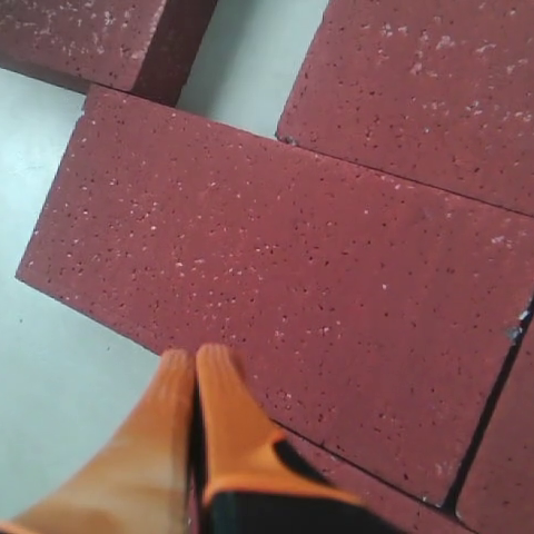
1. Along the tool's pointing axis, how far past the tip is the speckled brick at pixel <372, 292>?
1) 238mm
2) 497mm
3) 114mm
3)
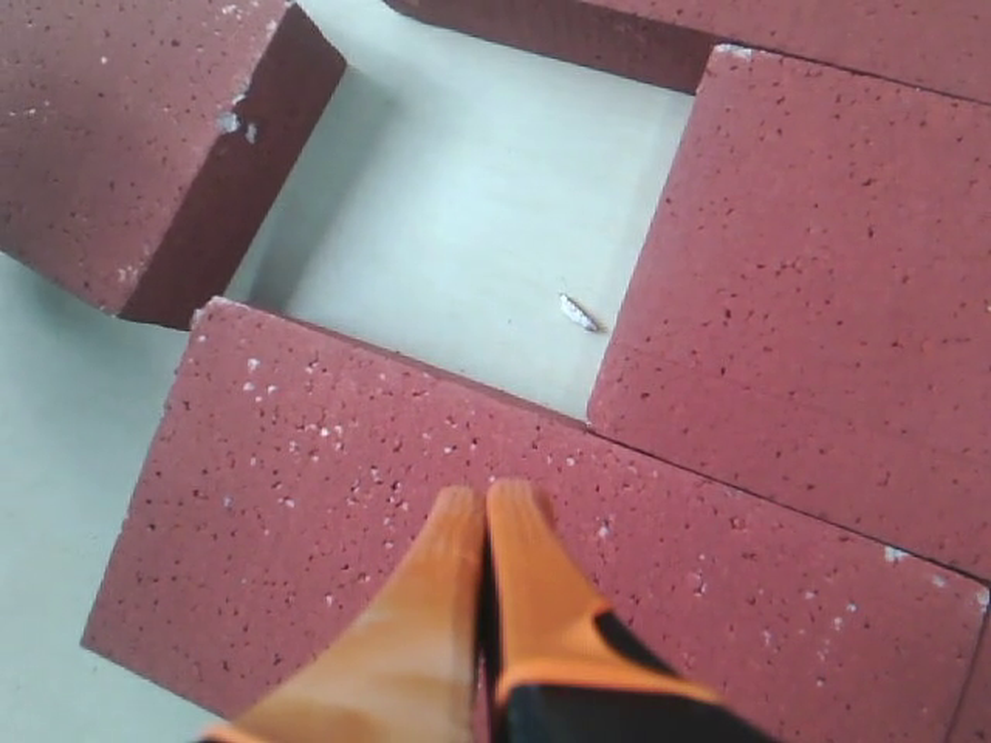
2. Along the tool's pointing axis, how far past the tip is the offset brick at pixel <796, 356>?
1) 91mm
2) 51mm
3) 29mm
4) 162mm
1)
